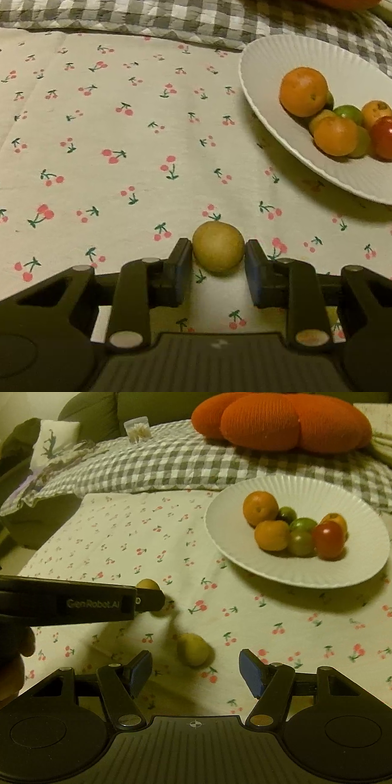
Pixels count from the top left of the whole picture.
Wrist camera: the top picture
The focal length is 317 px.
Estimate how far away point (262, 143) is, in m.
0.25
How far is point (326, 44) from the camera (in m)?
0.32
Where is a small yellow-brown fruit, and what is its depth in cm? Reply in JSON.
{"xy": [218, 247], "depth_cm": 14.9}
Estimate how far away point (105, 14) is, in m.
0.28
